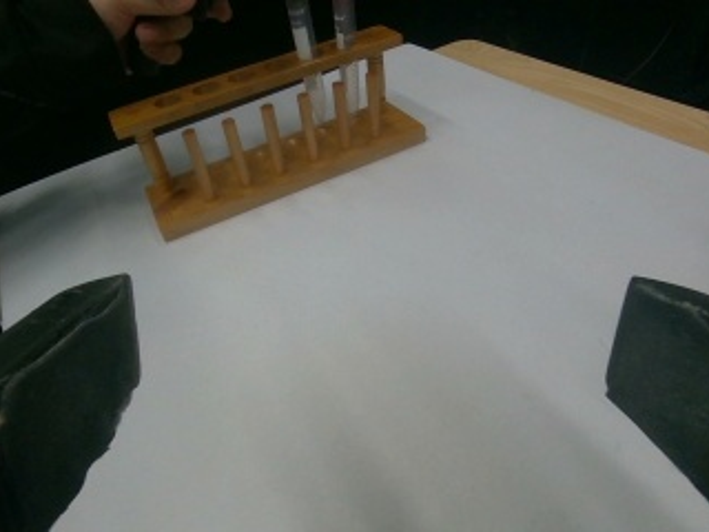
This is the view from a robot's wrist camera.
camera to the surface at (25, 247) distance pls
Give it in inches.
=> About 14.8 in.
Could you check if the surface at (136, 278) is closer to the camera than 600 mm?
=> yes
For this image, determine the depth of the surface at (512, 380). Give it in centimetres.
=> The surface at (512, 380) sits about 25.3 cm away.
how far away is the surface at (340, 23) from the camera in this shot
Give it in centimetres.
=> Somewhere near 38.3 cm.
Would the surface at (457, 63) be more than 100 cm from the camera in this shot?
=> no
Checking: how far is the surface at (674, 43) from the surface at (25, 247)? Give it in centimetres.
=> I get 157.3 cm.
